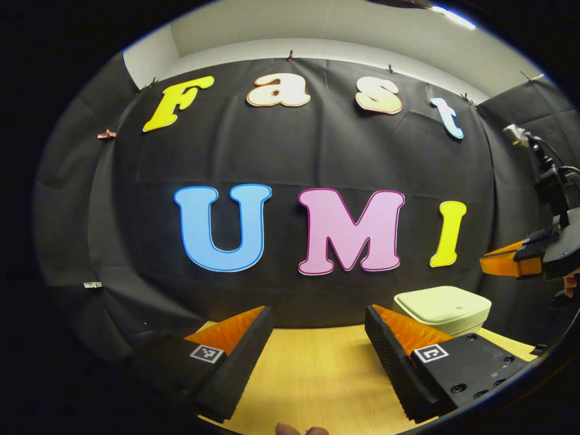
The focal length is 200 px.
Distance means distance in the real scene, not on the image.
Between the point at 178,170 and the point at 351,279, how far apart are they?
2.394 ft

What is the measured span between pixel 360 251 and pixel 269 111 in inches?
24.34

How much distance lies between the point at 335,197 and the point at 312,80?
54.2cm

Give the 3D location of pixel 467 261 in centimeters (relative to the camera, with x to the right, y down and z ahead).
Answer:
(76.6, 21.8, 56.0)

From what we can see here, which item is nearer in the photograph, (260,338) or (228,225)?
(260,338)

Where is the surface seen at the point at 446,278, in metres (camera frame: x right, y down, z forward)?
(0.637, 0.287, 0.567)

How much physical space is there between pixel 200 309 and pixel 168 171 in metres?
0.591

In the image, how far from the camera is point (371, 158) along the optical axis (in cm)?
56.7

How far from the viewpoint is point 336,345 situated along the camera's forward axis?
0.531 meters

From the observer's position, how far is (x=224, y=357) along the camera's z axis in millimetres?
67

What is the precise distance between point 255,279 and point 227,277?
0.320 feet

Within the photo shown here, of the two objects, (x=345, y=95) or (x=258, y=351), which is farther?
(x=345, y=95)

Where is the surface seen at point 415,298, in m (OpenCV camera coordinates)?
(0.290, 0.218, 0.347)

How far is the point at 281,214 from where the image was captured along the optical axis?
57.6cm

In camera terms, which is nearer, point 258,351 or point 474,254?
point 258,351

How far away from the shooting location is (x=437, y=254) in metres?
0.562

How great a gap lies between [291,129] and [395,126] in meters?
0.381

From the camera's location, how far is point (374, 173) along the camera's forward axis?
56.8 centimetres

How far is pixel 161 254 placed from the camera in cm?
59.0

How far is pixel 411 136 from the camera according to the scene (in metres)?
0.561

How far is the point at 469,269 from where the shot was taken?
558mm
